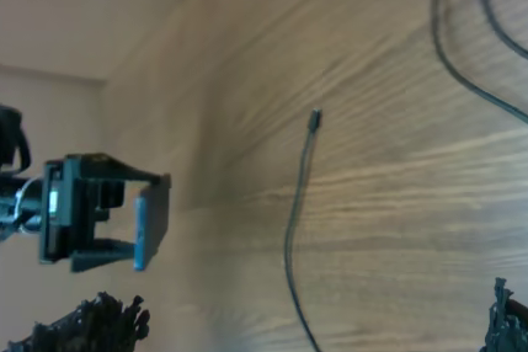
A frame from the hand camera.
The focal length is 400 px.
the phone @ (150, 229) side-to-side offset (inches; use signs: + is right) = -6
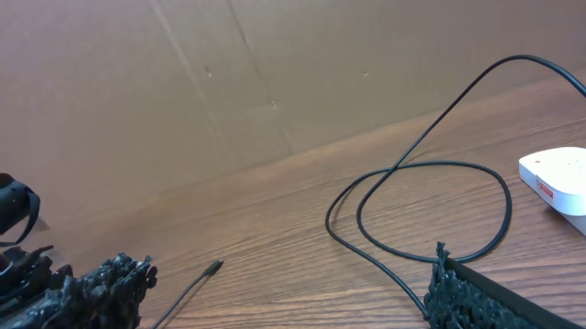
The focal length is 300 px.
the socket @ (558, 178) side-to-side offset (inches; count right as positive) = +9
